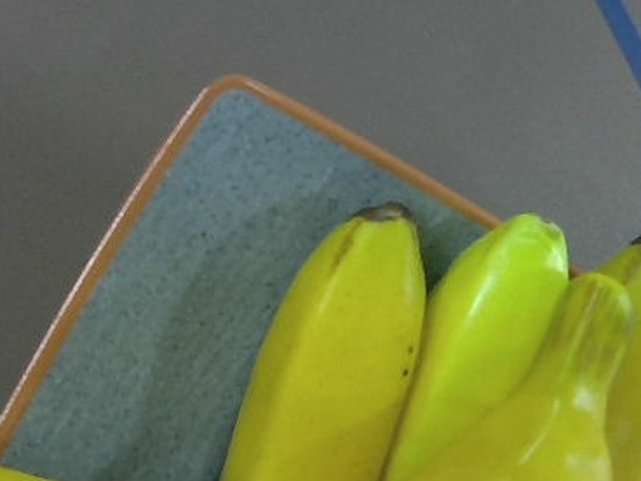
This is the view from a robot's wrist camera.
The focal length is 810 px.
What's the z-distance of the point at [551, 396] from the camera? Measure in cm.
18.3 cm

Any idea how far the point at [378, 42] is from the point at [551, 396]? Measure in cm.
13.8 cm

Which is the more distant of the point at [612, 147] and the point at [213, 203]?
the point at [612, 147]

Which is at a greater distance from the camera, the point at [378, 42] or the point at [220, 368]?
the point at [378, 42]

